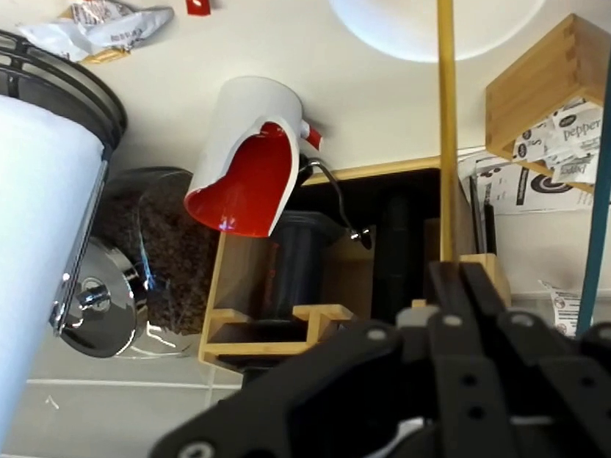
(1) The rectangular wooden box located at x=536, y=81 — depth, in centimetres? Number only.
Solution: 36.6
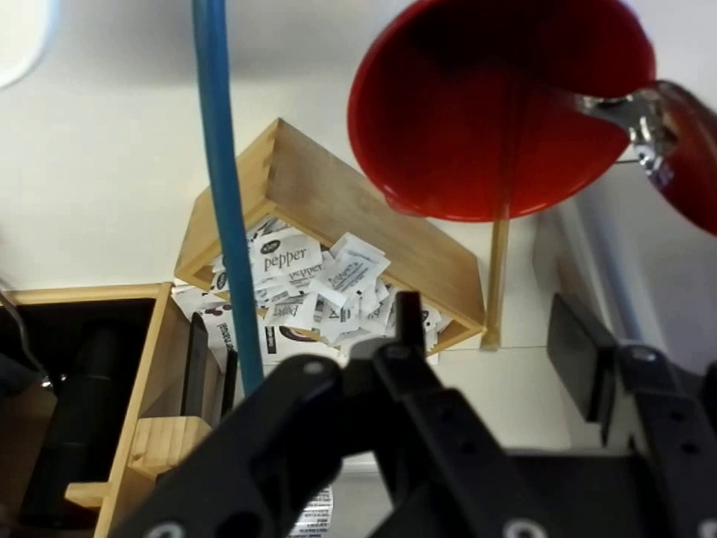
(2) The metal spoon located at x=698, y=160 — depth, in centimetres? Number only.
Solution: 13.2
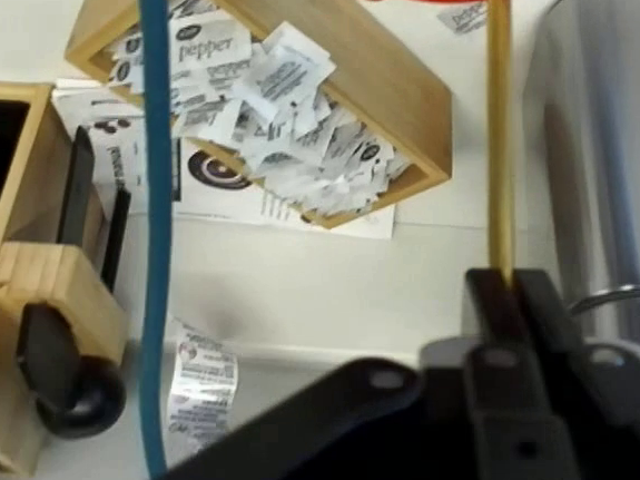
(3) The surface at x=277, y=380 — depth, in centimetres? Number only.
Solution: 53.9
